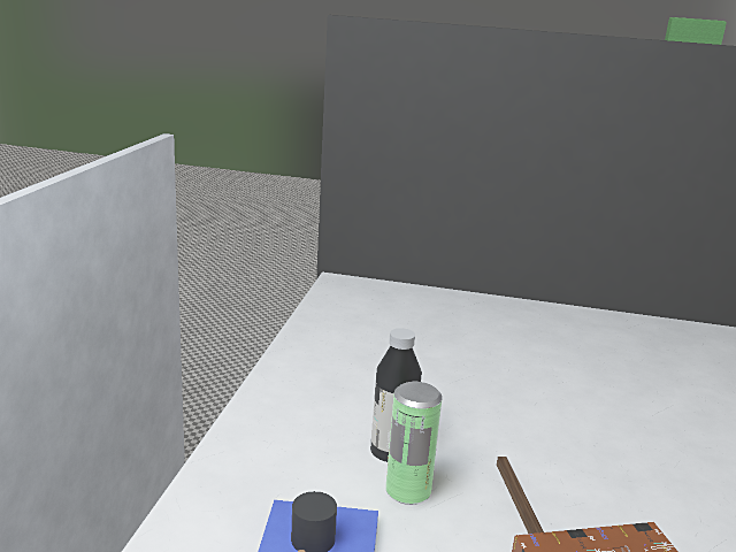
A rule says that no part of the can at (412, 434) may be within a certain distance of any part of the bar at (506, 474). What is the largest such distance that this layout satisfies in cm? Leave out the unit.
9.3
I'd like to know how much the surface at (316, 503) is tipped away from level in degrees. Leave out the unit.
0
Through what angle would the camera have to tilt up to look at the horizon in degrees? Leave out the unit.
22
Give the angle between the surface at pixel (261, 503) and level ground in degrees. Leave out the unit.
0
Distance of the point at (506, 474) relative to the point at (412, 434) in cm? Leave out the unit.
15.8
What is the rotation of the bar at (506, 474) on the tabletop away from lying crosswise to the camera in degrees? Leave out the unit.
83
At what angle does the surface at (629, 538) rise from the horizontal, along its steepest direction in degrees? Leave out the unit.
0
